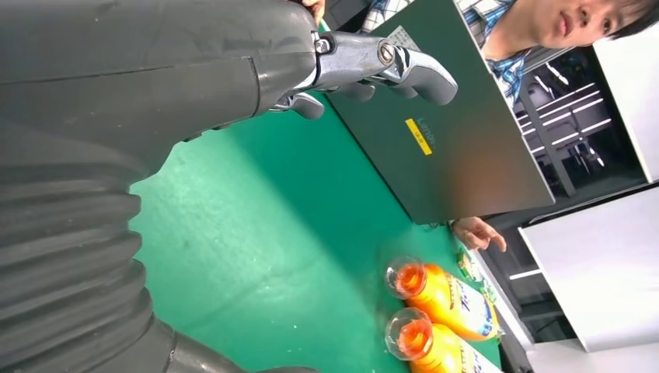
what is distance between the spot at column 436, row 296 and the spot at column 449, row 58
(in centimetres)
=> approx. 27.8cm
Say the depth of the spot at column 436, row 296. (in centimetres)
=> approx. 40.2cm
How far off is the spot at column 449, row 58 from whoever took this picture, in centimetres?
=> approx. 37.4cm
